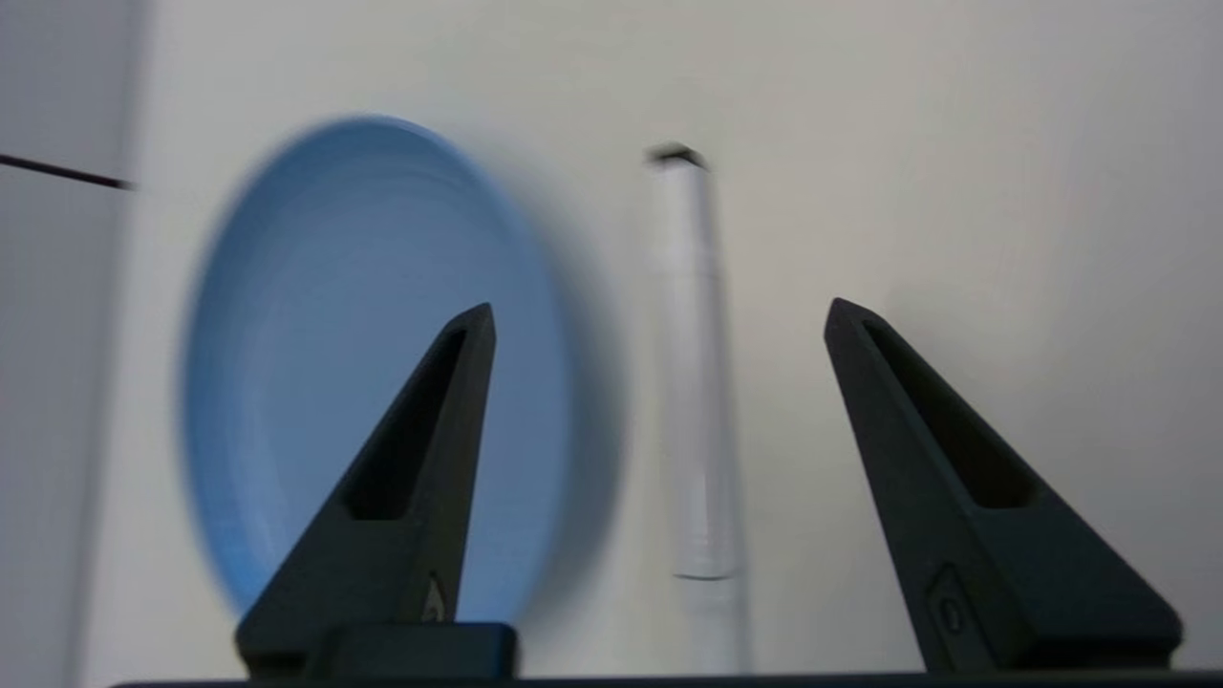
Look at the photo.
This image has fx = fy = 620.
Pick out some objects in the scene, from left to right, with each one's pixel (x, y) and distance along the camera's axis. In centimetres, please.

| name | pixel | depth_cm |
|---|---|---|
| blue plate | [321, 291] | 26.1 |
| white marker | [699, 437] | 18.4 |

